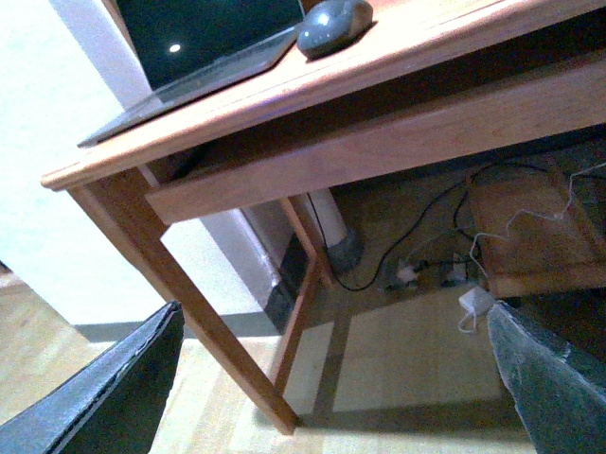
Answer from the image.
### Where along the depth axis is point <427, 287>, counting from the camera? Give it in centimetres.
104.0 centimetres

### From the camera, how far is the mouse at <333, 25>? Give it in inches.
12.5 inches

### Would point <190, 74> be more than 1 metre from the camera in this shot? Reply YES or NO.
NO

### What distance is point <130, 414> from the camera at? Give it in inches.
3.0 inches

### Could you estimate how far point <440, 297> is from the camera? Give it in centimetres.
99.6 centimetres

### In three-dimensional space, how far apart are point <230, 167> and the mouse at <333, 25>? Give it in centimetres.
16.5 centimetres

